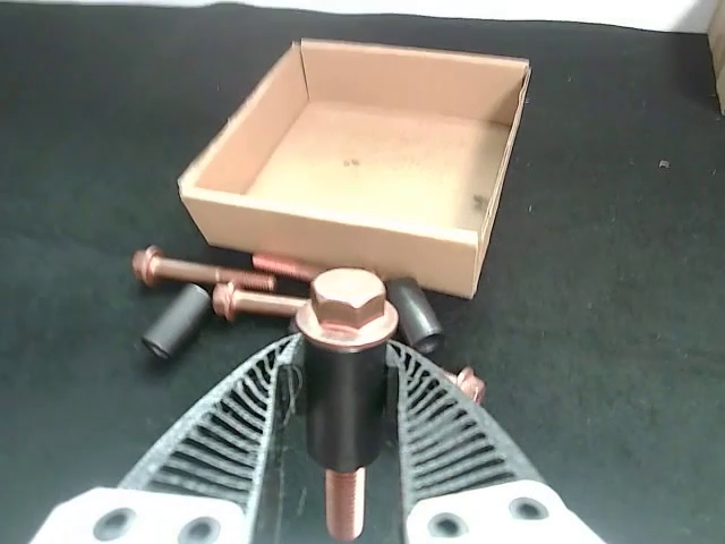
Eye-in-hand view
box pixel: (327, 232)
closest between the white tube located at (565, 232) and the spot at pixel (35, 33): No white tube visible
